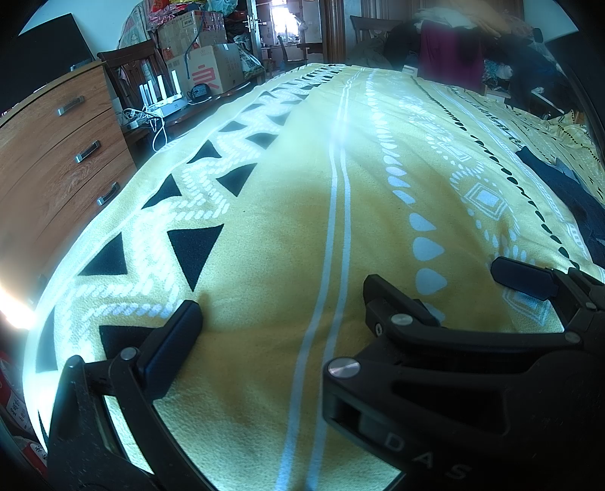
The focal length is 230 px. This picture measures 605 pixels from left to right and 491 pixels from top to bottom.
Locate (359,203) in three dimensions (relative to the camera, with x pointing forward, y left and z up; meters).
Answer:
(0.152, -0.041, 0.032)

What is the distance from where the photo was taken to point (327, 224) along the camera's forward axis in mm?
140

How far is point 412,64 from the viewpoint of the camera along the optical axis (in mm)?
959

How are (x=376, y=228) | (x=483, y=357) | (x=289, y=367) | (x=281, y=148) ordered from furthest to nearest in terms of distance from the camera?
(x=281, y=148), (x=376, y=228), (x=289, y=367), (x=483, y=357)

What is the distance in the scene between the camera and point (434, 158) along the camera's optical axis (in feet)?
0.639

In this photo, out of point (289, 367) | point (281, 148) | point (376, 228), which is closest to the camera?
point (289, 367)

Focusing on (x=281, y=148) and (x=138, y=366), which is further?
(x=281, y=148)

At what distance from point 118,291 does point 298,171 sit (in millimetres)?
159

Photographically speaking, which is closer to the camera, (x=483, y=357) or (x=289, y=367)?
(x=483, y=357)

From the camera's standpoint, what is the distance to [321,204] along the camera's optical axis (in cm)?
15.2

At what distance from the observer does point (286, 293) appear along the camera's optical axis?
115 millimetres

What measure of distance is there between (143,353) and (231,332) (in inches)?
1.84

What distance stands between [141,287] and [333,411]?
13.1 cm

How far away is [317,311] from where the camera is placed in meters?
0.114

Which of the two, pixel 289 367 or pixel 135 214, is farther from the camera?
pixel 135 214

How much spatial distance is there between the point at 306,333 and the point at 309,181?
109 millimetres

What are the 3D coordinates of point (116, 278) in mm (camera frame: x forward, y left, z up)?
(130, 127, -19)

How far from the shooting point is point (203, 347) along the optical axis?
0.350 ft

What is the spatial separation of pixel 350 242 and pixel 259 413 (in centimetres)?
10.0

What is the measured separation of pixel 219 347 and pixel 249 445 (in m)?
0.051

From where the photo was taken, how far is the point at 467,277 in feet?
0.361

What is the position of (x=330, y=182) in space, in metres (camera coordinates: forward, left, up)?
(0.167, -0.024, 0.051)

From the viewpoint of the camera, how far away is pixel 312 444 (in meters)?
0.078
